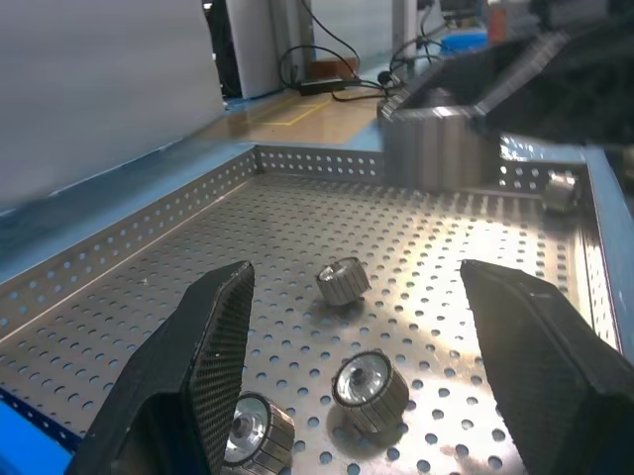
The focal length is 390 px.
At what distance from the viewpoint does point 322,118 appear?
0.756 m

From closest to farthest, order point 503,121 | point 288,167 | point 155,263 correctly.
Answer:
1. point 503,121
2. point 155,263
3. point 288,167

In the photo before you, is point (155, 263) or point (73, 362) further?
point (155, 263)

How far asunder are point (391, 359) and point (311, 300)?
0.079 m

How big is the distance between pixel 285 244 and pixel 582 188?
0.265 m

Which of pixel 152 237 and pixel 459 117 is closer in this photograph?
pixel 459 117

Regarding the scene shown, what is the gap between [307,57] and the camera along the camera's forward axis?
107.1 centimetres

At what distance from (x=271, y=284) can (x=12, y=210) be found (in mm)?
445

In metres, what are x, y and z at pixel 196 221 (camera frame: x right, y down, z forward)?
(-0.134, -0.022, 0.434)

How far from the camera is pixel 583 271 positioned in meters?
0.271

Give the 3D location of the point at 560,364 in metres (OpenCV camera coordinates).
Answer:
(0.040, 0.020, 0.063)

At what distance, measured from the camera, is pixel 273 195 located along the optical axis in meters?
0.463

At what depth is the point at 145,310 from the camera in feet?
1.012

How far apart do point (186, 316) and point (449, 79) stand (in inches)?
5.06

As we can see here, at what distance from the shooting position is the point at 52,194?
0.566 meters

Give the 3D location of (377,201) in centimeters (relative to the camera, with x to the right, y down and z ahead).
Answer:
(6.5, -4.2, 41.6)

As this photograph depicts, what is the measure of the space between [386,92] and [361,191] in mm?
521

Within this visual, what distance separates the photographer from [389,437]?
0.616ft

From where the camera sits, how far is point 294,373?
0.231 metres

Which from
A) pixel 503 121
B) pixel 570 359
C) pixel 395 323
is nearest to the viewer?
pixel 570 359

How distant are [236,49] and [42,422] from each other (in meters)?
0.898

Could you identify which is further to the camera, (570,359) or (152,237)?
(152,237)

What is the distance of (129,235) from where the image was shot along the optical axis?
0.396m
